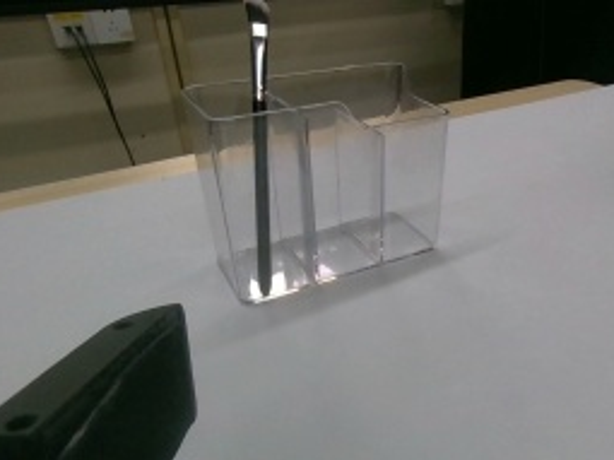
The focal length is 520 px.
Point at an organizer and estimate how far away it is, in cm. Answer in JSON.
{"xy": [355, 136], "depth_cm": 25.9}
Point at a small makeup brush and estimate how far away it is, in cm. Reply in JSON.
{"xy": [261, 32], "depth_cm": 27.1}
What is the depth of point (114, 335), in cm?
7.6
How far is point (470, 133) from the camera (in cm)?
50.6
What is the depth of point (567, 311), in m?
0.281
